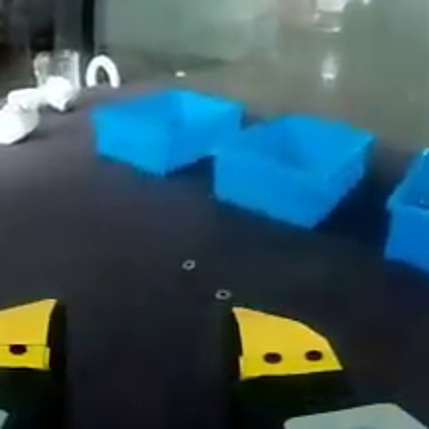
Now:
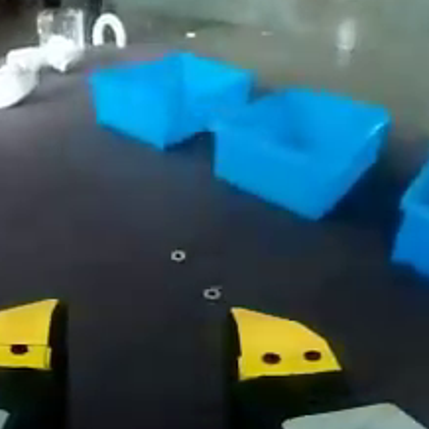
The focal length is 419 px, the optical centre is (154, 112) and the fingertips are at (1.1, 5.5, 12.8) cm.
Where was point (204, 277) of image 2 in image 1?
[210, 283]
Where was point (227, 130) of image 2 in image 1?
[225, 154]
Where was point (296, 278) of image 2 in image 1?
[295, 279]
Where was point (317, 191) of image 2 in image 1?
[311, 204]
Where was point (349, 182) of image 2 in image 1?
[340, 194]
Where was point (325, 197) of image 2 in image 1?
[318, 209]
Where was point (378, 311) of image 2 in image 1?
[375, 301]
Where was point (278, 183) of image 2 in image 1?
[274, 199]
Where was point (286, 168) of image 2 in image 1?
[280, 185]
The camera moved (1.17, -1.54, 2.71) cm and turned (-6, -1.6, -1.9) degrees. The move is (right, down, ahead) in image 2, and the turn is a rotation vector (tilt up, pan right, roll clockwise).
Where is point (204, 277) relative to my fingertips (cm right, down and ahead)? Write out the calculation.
Match in image 1: (210, 283)
Lens distortion: large, but it has little effect on this depth
With the camera's turn undone = (210, 283) rotated by (6, 1.6, 1.9) degrees = (215, 236)
Disparity in y = 236 - 277 = -41 px
Pixels from centre = 236 - 112 = 124 px
Depth = (focal length × move down - pixels from centre × move ahead) / disparity = (419 × (-1.54) - 124 × 2.71) / (-41) = (-645.26 - 336.04) / (-41) = -981.3 / (-41) = 23.9 cm
Right of the camera ≈ 3.0 cm
Down from the camera ≈ 10.0 cm
From the fingertips = (right, down, depth) - fingertips = (3.0, 10.0, 23.9) - (1.1, 5.5, 12.8) = (1.9, 4.5, 11.1) cm
Is that point where the fingertips would close? no
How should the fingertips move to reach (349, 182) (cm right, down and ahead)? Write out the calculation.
Match in image 1: (340, 194)
Lens distortion: too large to triangulate
Depth by eye ≈ 32.8 cm
Right of the camera ≈ 16.7 cm
Down from the camera ≈ 5.9 cm
From the fingertips = (right, down, depth) - fingertips = (16.7, 5.9, 32.8) - (1.1, 5.5, 12.8) = (15.6, 0.4, 20.0) cm
Is that point where the fingertips would close? no
